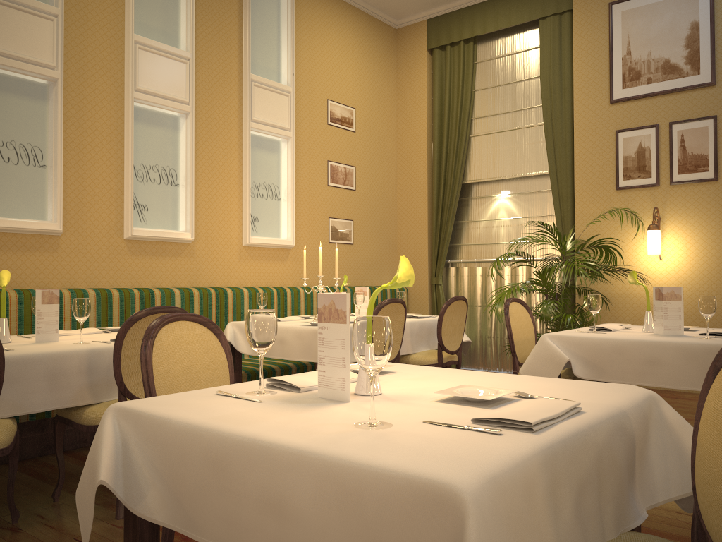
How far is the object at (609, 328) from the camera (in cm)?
396.1
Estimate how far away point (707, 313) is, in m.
3.27
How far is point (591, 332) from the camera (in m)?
3.73
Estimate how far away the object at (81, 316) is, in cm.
317.8
